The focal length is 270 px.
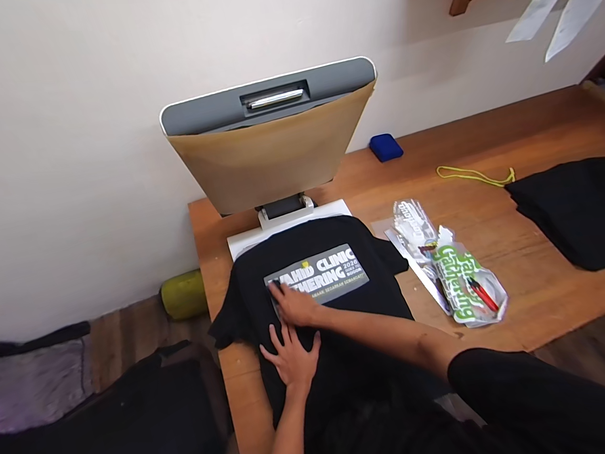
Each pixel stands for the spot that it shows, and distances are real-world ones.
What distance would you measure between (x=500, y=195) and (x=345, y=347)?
34.31 inches

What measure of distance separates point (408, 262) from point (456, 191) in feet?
1.255

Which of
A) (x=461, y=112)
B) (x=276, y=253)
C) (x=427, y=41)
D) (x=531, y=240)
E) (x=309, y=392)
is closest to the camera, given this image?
(x=309, y=392)

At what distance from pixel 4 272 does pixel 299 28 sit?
175.9 centimetres

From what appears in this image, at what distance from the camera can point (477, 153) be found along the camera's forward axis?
51.64 inches

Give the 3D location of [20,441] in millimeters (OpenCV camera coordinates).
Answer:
(-1320, 1004, 1258)

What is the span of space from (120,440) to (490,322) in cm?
114.6

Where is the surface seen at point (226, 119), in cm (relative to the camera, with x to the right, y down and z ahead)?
(-14.1, -20.0, 49.9)

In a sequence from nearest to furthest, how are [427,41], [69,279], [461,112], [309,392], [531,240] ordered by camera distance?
[309,392]
[531,240]
[427,41]
[461,112]
[69,279]

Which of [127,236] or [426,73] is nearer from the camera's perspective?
[426,73]

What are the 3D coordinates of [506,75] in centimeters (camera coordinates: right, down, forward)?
(78.2, -57.9, 103.0)

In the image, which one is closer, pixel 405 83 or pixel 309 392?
pixel 309 392

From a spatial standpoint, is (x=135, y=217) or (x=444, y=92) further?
(x=135, y=217)

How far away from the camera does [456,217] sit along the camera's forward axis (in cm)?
98.8

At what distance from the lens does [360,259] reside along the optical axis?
2.643 ft

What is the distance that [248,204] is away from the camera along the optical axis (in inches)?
32.52

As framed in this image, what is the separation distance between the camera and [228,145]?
51.8cm

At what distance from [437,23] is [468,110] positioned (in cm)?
39.3

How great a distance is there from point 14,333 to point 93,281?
39.2 cm

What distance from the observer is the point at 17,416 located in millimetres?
1256

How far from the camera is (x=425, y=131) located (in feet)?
4.578

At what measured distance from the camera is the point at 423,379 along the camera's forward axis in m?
0.503

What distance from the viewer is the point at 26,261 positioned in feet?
4.559
